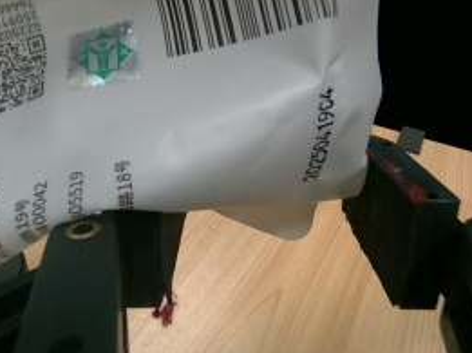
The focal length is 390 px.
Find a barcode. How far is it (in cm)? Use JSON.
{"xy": [11, 64], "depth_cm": 6.6}
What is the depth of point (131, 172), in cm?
6.2
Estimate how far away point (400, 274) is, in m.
0.072
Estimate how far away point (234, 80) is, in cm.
6.3
